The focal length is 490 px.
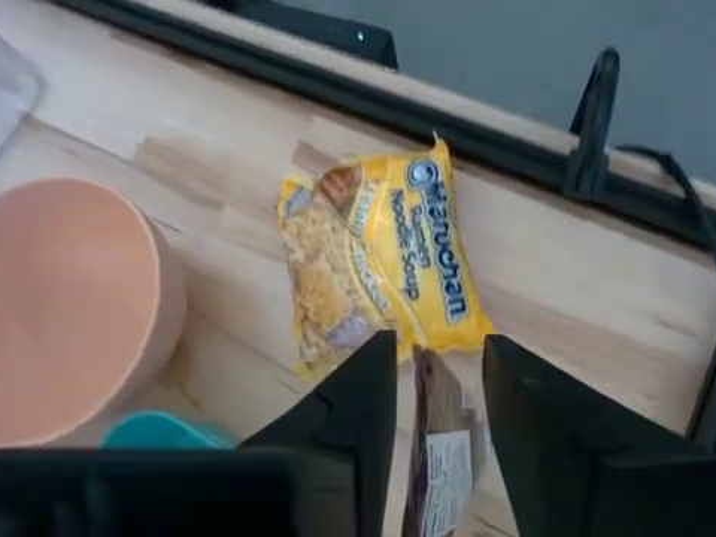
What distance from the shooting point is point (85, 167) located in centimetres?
38.6

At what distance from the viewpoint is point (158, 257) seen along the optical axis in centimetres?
26.7

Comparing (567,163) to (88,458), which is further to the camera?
(567,163)

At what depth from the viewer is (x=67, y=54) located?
0.420 meters

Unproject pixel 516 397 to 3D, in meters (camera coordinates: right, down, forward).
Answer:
(0.027, 0.022, 0.079)

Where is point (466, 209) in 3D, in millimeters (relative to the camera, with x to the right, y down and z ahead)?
(72, -39, 317)

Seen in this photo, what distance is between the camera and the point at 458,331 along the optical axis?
0.270 meters

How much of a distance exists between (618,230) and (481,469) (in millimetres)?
169

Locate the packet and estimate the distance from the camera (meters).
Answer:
(437, 440), 0.194 meters

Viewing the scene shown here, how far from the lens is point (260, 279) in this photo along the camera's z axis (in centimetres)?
33.4

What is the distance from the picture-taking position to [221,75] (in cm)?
38.4

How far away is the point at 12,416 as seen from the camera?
0.936 ft

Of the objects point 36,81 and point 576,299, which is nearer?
point 576,299

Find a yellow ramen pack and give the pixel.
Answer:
(376, 254)

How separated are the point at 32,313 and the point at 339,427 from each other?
34.3 cm

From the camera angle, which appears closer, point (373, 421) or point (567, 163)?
point (373, 421)

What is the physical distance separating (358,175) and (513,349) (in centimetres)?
23.0

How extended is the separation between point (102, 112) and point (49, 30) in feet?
0.343

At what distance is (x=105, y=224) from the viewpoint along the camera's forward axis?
31.8 centimetres
